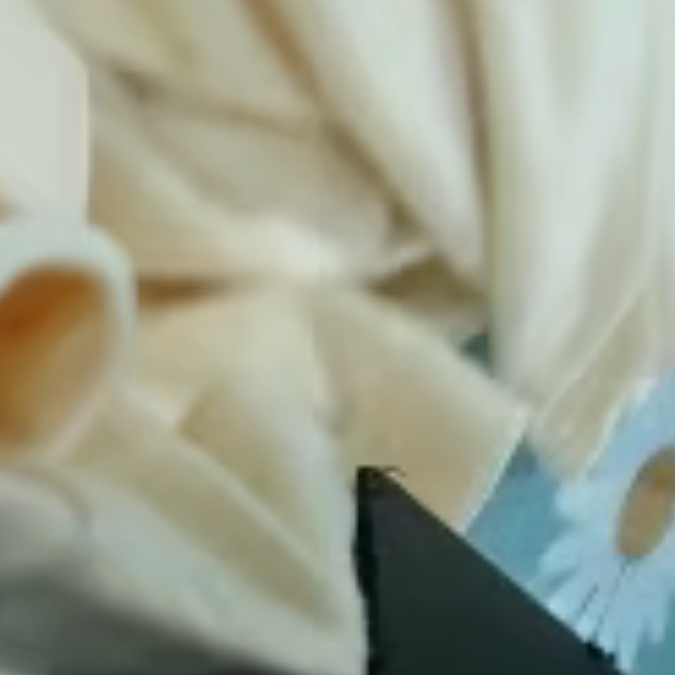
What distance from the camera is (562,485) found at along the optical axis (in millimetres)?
377

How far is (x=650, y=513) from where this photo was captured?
1.384 feet

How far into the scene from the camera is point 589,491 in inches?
15.36

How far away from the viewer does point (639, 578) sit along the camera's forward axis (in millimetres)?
430

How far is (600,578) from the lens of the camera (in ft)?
1.354
